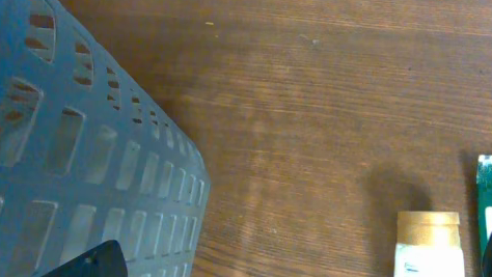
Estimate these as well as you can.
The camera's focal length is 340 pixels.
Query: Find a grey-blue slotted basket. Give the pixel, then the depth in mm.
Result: (57, 159), 135mm
